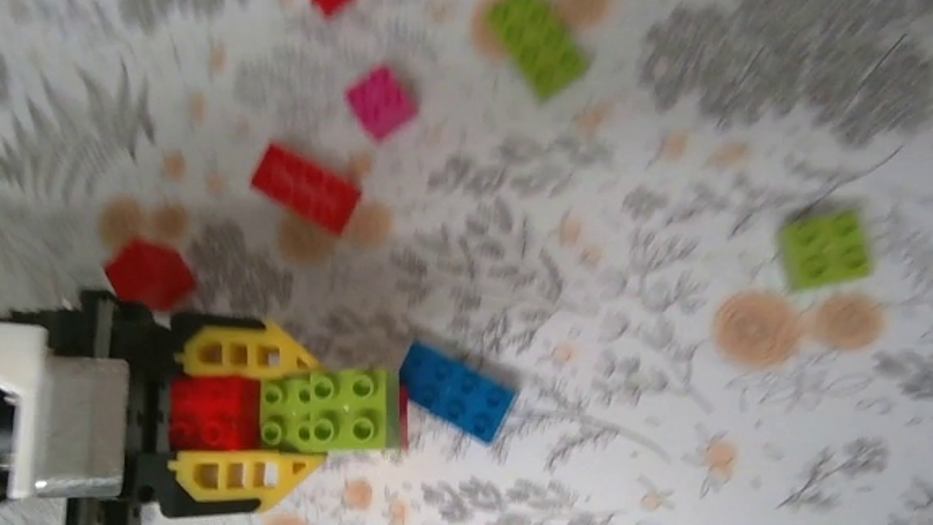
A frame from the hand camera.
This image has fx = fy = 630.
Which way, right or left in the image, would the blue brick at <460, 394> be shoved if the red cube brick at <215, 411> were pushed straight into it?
right

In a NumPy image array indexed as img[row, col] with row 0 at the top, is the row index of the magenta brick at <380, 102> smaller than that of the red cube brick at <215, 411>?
yes

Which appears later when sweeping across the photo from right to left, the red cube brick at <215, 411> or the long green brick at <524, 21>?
the red cube brick

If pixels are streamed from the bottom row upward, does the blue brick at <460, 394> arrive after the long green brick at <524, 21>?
no

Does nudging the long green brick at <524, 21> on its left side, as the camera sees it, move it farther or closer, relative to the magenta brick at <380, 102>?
farther

